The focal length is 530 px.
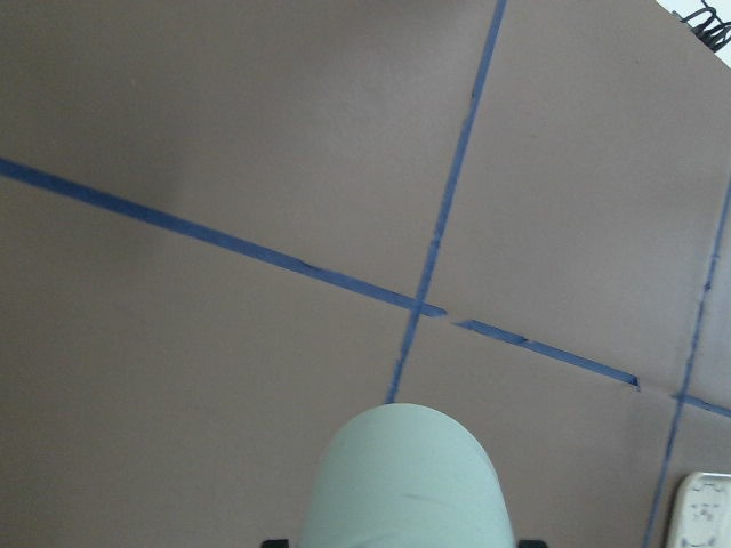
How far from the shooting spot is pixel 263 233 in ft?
1.241

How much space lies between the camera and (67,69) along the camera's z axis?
320 mm

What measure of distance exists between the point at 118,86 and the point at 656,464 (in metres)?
0.641

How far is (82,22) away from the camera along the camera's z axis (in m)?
0.324

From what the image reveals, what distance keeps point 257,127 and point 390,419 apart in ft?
0.885

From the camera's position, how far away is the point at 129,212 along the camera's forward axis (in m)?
0.337

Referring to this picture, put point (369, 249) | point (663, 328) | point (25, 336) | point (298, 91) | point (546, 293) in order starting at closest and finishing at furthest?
point (25, 336), point (298, 91), point (369, 249), point (546, 293), point (663, 328)

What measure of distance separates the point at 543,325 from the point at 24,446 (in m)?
0.423

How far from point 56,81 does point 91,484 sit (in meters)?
0.248

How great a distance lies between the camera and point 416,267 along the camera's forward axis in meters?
0.439

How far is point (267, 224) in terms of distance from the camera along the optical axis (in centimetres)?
38.0

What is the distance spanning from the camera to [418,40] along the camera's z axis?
43.6 centimetres

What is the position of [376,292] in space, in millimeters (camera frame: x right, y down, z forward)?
(8, 12, 422)

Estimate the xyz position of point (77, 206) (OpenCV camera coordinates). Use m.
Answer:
(-0.176, -0.043, 0.324)

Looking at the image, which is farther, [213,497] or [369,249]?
[369,249]

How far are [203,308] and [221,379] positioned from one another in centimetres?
5.1

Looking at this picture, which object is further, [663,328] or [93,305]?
[663,328]

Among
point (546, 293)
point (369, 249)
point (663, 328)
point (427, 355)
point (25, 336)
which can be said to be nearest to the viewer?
point (25, 336)

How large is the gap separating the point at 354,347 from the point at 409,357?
0.171 feet

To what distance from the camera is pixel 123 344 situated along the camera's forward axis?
33.8 centimetres

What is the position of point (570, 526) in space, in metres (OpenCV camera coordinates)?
(0.206, 0.252, 0.534)

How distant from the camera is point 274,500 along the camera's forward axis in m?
0.387
